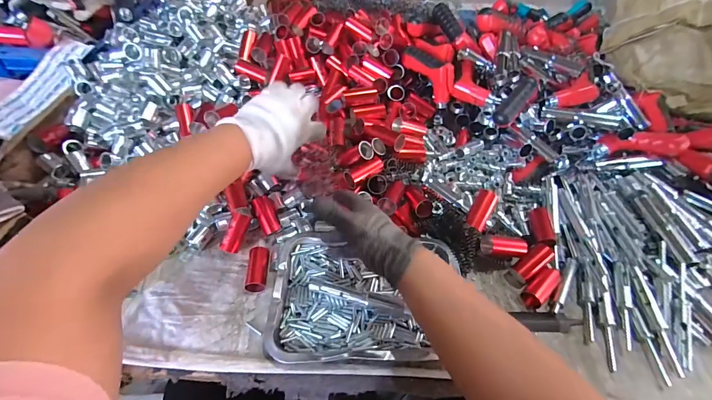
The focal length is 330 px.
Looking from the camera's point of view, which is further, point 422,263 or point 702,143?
point 702,143

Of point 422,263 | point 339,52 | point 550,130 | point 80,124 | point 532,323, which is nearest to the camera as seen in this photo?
point 422,263

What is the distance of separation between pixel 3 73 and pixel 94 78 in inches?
9.02

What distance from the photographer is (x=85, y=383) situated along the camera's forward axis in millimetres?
177

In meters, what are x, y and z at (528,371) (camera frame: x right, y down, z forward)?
(0.146, 0.146, 0.283)

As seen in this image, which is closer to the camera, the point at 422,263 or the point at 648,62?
the point at 422,263

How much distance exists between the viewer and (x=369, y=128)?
1.909ft

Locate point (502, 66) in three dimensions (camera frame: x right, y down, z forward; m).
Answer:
(0.282, -0.256, 0.640)

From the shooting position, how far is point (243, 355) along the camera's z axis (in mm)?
421

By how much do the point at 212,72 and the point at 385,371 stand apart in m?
0.611

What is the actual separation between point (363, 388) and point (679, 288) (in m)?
0.463

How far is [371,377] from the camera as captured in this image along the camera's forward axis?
0.411m

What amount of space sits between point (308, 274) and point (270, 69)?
1.391ft

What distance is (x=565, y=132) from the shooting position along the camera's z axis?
649mm

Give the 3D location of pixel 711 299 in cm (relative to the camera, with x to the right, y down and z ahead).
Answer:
(51.7, 14.5, 48.5)

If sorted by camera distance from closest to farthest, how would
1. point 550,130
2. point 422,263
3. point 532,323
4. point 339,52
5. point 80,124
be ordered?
point 422,263 < point 532,323 < point 80,124 < point 550,130 < point 339,52

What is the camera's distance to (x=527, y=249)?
0.498 m

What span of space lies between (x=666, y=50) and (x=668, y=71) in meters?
0.045

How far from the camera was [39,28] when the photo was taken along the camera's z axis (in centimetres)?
61.8

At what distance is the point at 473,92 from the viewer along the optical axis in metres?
0.642

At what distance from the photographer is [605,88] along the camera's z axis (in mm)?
633

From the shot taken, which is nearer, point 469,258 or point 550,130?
point 469,258

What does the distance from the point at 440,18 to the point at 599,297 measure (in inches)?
23.13
